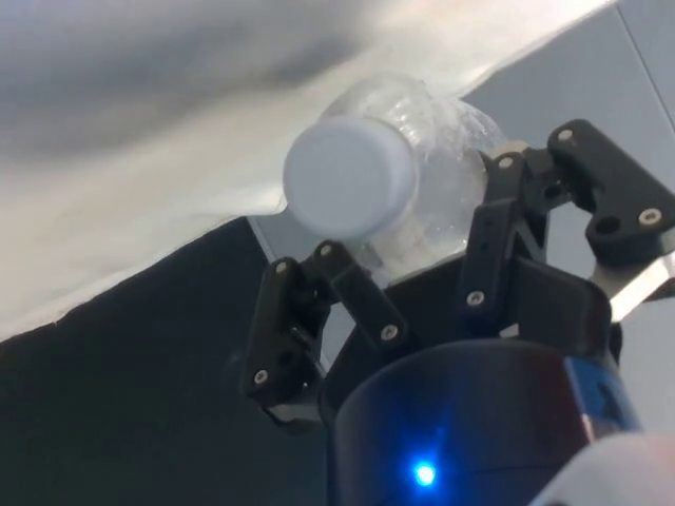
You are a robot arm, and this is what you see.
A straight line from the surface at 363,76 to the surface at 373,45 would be 4.5 cm long.
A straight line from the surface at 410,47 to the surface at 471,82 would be 25.5 cm long.
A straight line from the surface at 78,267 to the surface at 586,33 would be 78.8 cm long.
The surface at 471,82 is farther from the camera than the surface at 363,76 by 23.1 cm.
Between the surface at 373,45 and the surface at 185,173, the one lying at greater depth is the surface at 185,173.
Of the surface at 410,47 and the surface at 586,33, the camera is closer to the surface at 410,47.
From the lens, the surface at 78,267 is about 47.4 cm away.
